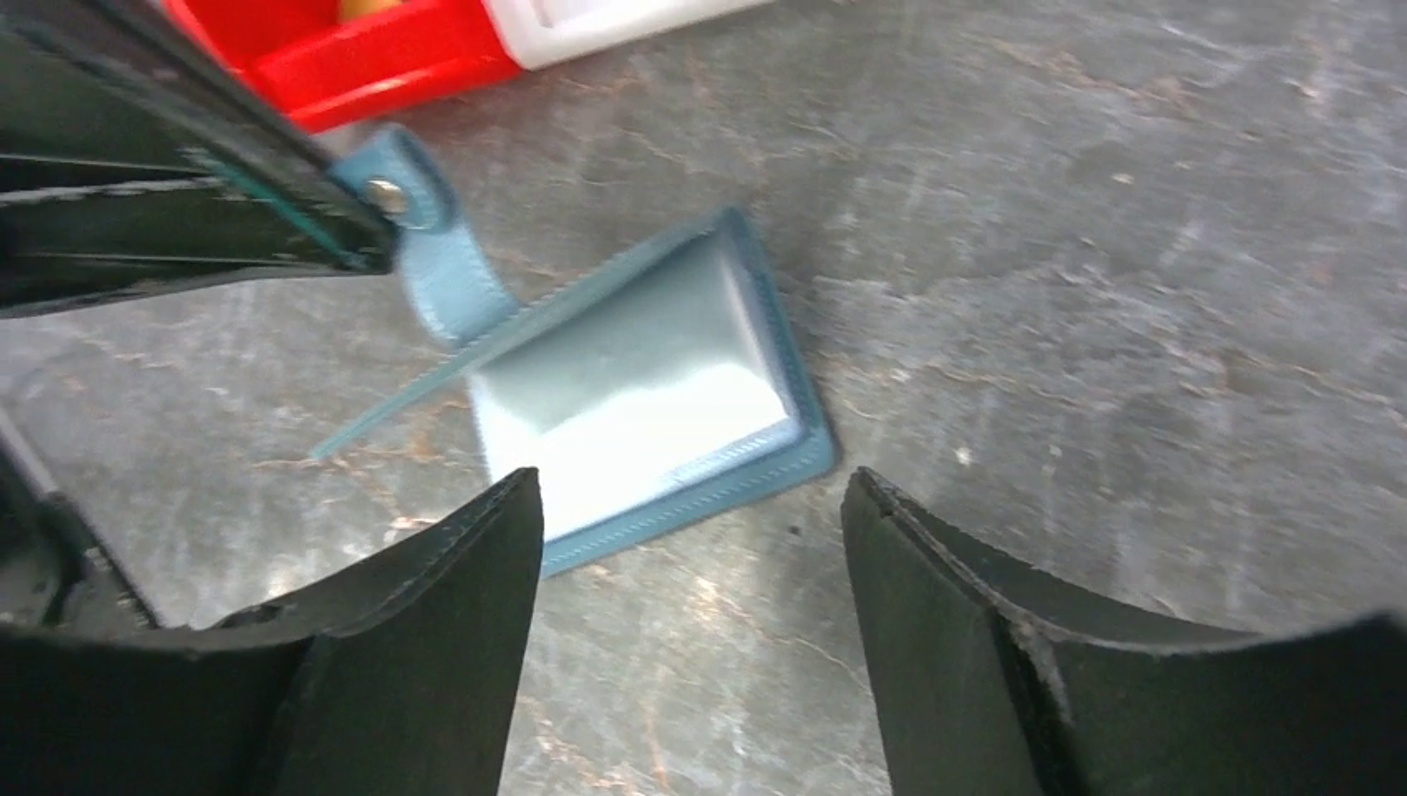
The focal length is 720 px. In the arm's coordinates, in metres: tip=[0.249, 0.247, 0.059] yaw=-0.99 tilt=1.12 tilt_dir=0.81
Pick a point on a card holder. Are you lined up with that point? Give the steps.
Card holder: at (642, 393)
Going straight down, the gripper lands at: (767, 492)
Error right in the image ~ -0.030 m
Error up in the image ~ 0.027 m
Image right, in the arm's axes = (cos(yaw), sin(yaw)) = (cos(-0.99), sin(-0.99)) = (0.549, -0.836)
Image up, in the arm's axes = (-sin(yaw), cos(yaw)) = (0.836, 0.549)
Move = error right * image right + error up * image up = -0.030 * (0.549, -0.836) + 0.027 * (0.836, 0.549) = (0.006, 0.040) m
Target = tip + move = (0.249, 0.247) + (0.006, 0.040) = (0.255, 0.287) m
Length of the move = sqrt(0.006**2 + 0.040**2) = 0.040 m
Lined up (within 0.02 m)? 0.040 >= 0.02, so no
